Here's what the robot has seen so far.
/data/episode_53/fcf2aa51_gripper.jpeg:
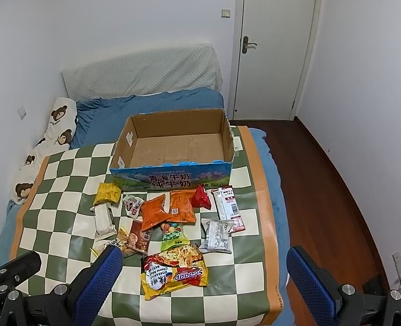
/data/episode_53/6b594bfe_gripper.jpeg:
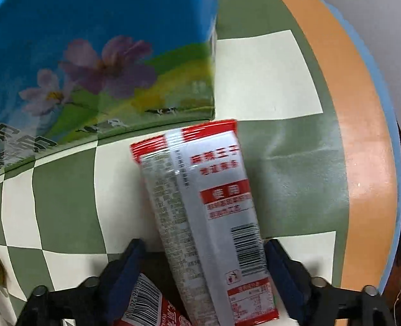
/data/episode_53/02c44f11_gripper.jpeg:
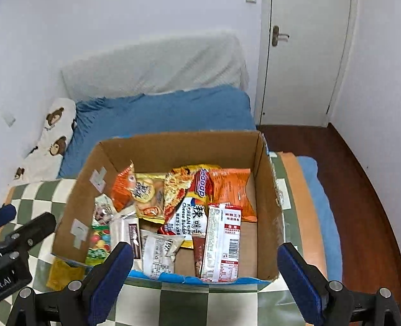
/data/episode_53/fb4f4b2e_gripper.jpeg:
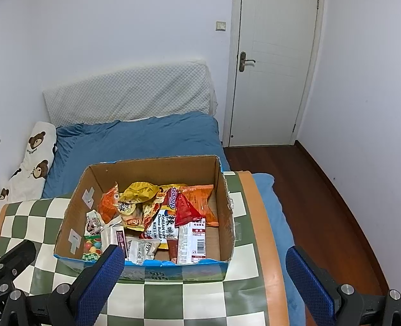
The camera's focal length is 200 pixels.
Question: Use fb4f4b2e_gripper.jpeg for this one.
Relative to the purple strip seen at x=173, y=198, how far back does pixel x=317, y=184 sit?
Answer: Pixel x=317, y=184 sits deeper in the scene than the purple strip seen at x=173, y=198, by 1283 millimeters.

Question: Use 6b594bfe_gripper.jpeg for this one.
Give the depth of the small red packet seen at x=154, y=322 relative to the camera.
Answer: The distance from the camera to the small red packet seen at x=154, y=322 is 73 millimeters.

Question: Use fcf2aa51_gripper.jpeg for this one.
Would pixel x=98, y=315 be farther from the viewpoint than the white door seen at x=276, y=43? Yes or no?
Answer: no

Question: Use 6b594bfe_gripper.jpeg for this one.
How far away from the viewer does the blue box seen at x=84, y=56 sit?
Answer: Looking through the camera, the blue box seen at x=84, y=56 is about 56 millimeters away.

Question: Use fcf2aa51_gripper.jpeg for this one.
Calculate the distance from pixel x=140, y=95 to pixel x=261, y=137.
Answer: The distance of pixel x=140, y=95 from pixel x=261, y=137 is about 1245 millimeters.

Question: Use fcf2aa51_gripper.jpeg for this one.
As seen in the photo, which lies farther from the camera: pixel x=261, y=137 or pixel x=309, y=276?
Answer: Depth comparison of pixel x=261, y=137 and pixel x=309, y=276: the farther is pixel x=261, y=137.

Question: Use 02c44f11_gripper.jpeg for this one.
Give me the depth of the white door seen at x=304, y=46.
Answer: Along the camera's viewing axis, the white door seen at x=304, y=46 is 1321 millimeters out.

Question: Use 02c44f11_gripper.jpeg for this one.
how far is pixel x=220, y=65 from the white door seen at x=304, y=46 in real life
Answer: The straight-line distance between the white door seen at x=304, y=46 and pixel x=220, y=65 is 782 millimeters.

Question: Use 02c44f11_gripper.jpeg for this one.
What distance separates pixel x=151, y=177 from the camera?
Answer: Along the camera's viewing axis, pixel x=151, y=177 is 396 millimeters out.

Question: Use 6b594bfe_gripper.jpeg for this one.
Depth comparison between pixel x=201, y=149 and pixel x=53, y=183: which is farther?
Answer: Given pixel x=201, y=149 and pixel x=53, y=183, the farther one from the lens is pixel x=53, y=183.

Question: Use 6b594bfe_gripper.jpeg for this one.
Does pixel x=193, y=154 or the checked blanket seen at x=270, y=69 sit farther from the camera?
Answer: When pixel x=193, y=154 and the checked blanket seen at x=270, y=69 are compared by camera distance, the farther is the checked blanket seen at x=270, y=69.

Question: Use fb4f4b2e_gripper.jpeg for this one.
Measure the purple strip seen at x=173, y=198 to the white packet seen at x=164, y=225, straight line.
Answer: distance from the purple strip seen at x=173, y=198 to the white packet seen at x=164, y=225 is roughly 69 millimeters

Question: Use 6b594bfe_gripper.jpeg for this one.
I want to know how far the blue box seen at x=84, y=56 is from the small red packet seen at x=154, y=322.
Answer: Taking depth into account, the blue box seen at x=84, y=56 and the small red packet seen at x=154, y=322 are 122 millimeters apart.

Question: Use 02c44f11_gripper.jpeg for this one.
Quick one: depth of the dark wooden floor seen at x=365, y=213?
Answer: The camera sees the dark wooden floor seen at x=365, y=213 at a depth of 1152 millimeters.

